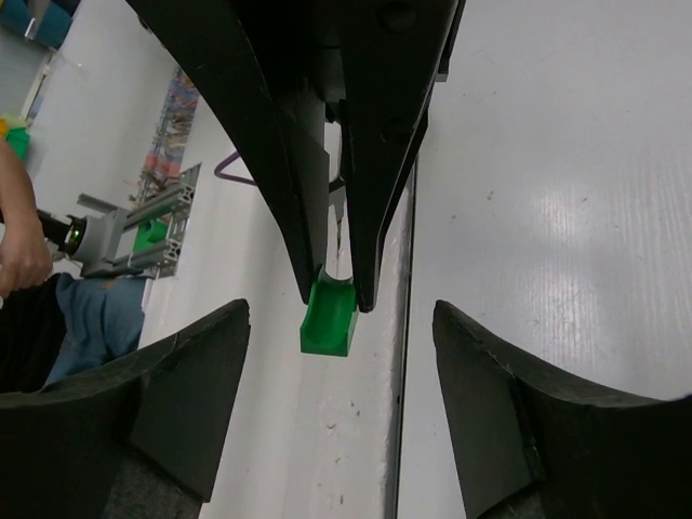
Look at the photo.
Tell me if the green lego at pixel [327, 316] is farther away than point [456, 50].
No
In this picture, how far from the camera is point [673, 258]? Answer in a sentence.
Point [673, 258] lies at roughly 29.1 cm from the camera.
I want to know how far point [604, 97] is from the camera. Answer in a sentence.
The distance from the camera to point [604, 97] is 35.8 cm.
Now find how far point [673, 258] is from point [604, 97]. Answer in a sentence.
The 3D distance between point [604, 97] and point [673, 258] comes to 15.3 cm.
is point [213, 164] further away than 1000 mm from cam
No
